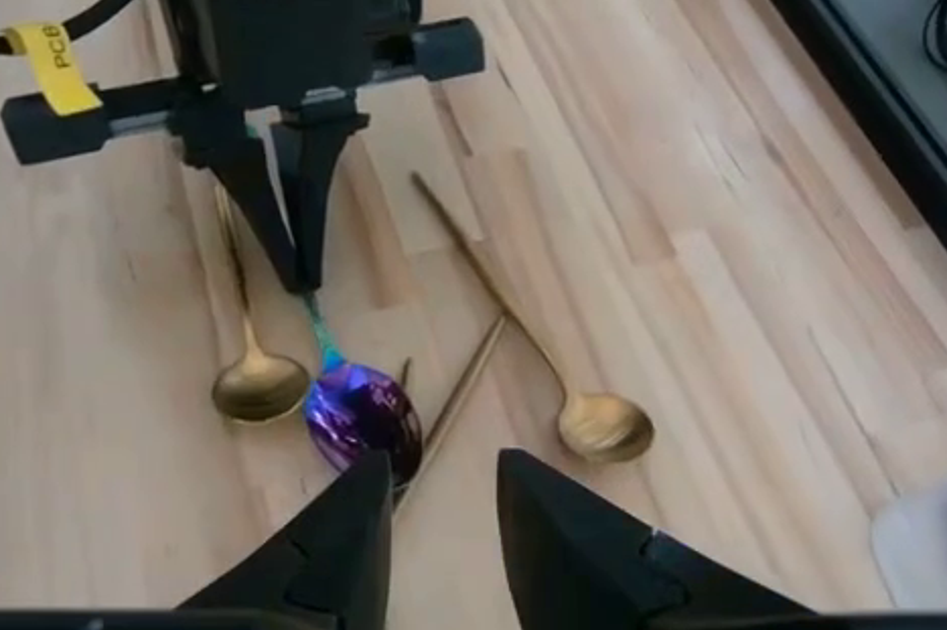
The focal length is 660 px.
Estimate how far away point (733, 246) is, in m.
0.340
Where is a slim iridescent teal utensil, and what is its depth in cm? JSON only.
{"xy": [361, 418], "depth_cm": 25.4}
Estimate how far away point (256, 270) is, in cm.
30.2
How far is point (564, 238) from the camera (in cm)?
33.0
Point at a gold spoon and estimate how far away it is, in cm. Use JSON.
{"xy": [605, 424], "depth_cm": 28.0}
